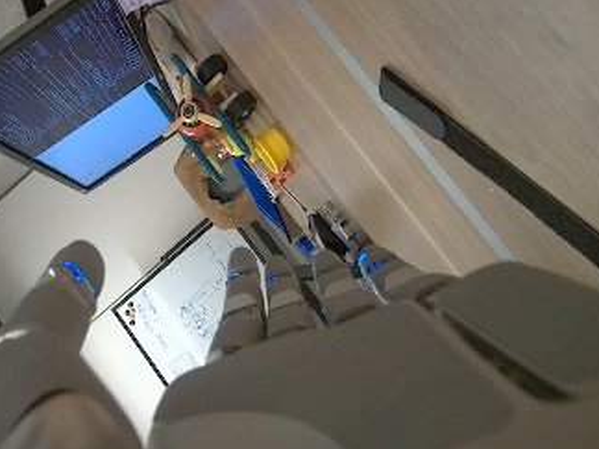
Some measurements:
range the velcro strap at pixel [514, 182] to pixel [115, 254] = 2193 millimetres.
sensor-to-velcro strap at pixel [514, 182] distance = 284 millimetres.
pixel [176, 359]–pixel [28, 218] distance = 1141 millimetres.
further back: pixel [394, 50] or pixel [28, 218] = Pixel [28, 218].
